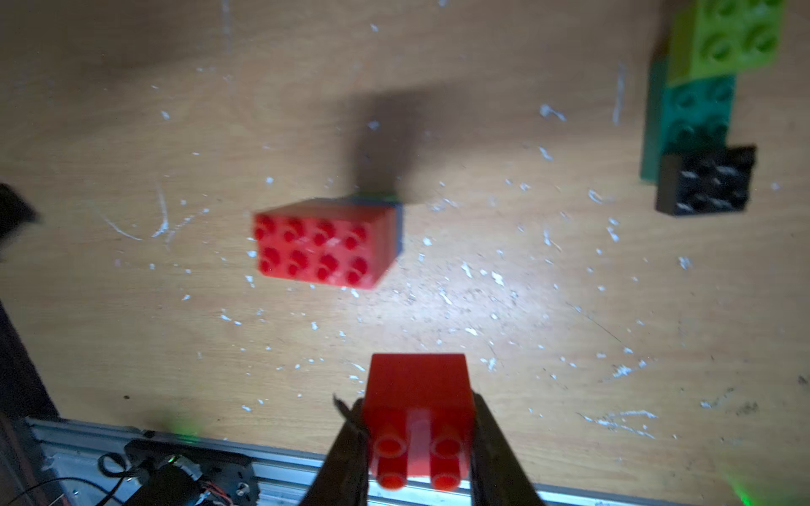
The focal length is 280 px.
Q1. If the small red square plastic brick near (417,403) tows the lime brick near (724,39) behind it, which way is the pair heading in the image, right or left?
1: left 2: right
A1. 1: left

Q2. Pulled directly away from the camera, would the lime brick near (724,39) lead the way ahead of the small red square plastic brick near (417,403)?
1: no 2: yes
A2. 2: yes

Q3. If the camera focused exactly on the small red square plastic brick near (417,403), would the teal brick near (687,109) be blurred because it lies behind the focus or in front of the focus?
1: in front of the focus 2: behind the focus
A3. 2: behind the focus

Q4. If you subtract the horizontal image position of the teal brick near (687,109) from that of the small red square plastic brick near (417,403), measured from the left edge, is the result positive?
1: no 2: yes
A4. 1: no

